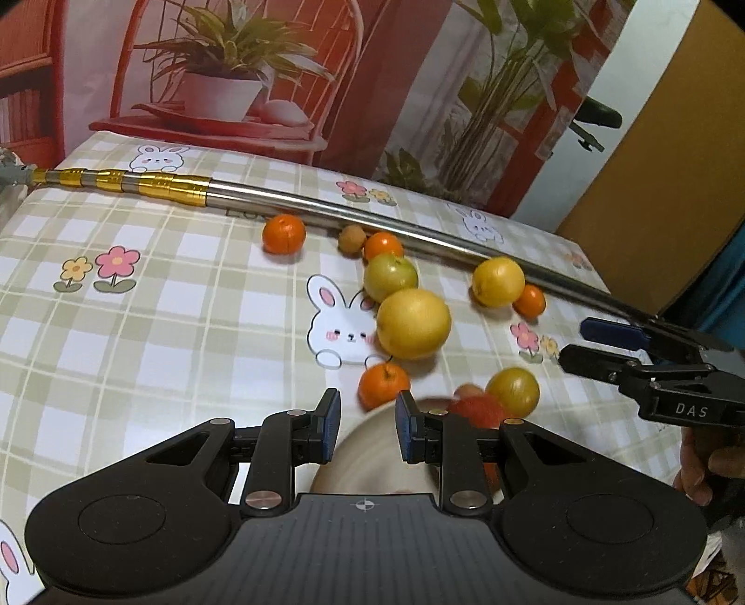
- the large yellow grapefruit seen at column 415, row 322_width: 5.7 cm.
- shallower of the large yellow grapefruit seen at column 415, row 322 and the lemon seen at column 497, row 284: The large yellow grapefruit.
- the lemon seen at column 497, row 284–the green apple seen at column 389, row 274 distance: 12.8 cm.
